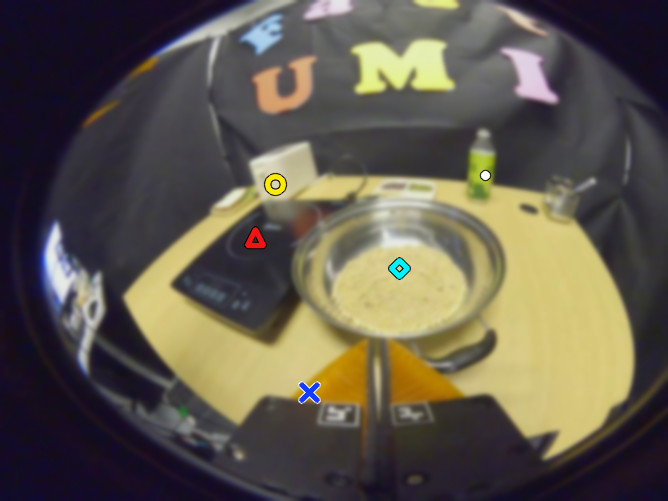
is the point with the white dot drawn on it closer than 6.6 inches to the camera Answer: no
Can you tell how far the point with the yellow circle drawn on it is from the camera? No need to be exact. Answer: approx. 24 inches
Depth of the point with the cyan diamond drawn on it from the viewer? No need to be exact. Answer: approx. 13 inches
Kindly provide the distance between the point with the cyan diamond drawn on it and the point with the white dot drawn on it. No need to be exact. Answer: approx. 13 inches
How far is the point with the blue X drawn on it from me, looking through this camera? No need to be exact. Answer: approx. 3 inches
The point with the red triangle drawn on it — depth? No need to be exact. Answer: approx. 16 inches
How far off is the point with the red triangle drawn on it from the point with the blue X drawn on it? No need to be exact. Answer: approx. 15 inches
